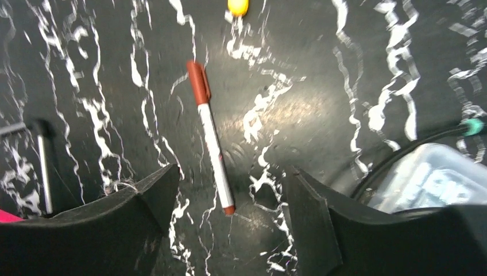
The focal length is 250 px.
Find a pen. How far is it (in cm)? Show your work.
Location: (197, 74)
Edges: (193, 61), (232, 213)
Size in the image = sqrt((232 - 193)**2 + (213 - 61)**2) = 157 px
Actual size ~ 14.0 cm
Depth = focal length * actual size / size in the image = 250 * 14.0 / 157 = 22.3 cm
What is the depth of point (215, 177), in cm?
22.4
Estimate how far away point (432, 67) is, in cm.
20.5
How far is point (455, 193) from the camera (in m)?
0.158
